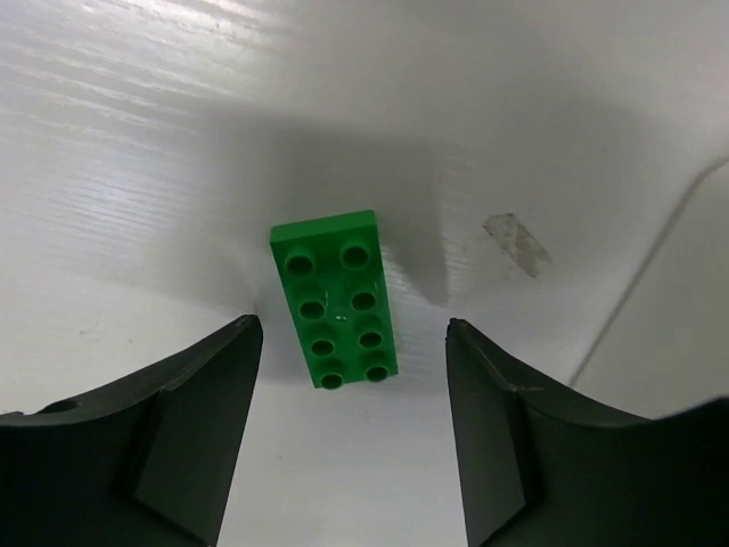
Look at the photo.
Please find the distance between the small green brick at pixel [327, 256] and the gripper's fingertips. (in cm) Number only.
Answer: 2.9
